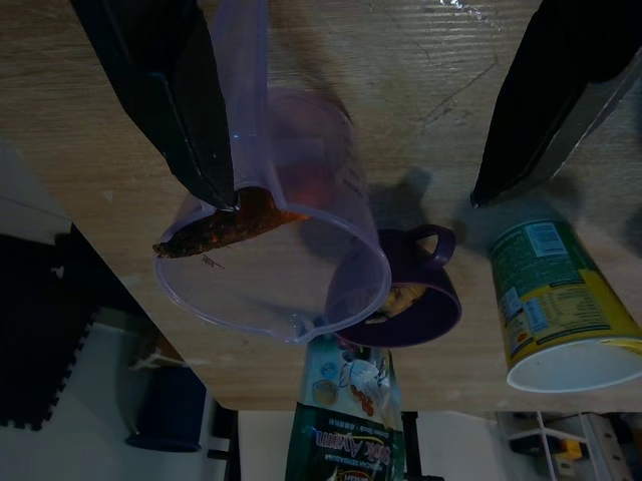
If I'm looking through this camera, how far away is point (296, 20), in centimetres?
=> ~18.4 cm
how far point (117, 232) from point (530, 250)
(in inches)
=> ~12.0 in
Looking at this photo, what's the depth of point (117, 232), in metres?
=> ~0.308 m
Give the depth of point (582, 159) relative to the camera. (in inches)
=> ~9.7 in
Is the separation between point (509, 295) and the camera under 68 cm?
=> Yep
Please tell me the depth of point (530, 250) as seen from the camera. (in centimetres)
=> ~27.6 cm
